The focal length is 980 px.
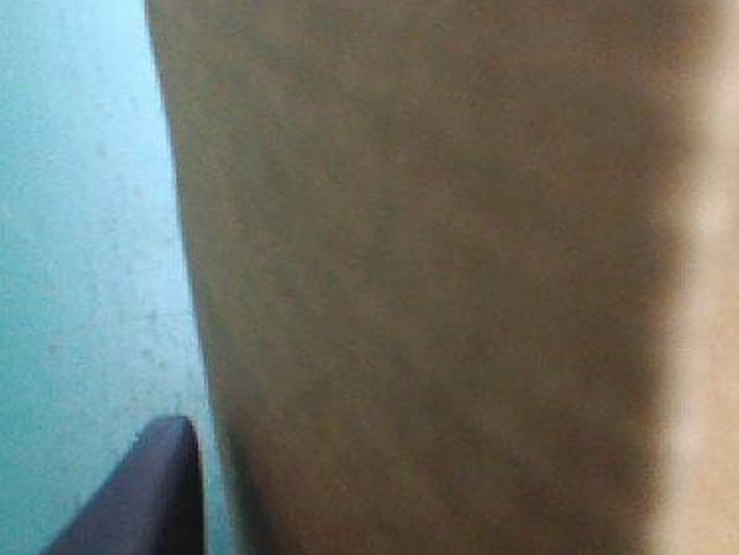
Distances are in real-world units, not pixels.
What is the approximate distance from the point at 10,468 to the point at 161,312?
0.08 meters

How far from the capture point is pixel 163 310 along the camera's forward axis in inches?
14.62

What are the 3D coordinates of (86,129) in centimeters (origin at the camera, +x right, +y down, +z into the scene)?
(-11.4, -6.0, 38.6)

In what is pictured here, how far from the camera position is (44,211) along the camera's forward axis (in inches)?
14.76

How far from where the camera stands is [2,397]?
35.5cm

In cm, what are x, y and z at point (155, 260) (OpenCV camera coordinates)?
(-8.3, -0.6, 37.6)

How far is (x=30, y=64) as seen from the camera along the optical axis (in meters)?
0.39

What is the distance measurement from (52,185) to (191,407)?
0.342 ft

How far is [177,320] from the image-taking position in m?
0.37

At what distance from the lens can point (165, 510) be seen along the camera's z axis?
9.4 centimetres

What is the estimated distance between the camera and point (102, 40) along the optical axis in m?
0.40

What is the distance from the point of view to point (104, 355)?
364 millimetres

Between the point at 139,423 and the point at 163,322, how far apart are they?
0.04 meters

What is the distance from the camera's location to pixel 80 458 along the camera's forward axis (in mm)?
353

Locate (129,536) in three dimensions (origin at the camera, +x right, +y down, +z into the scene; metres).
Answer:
(-0.021, 0.023, 0.087)
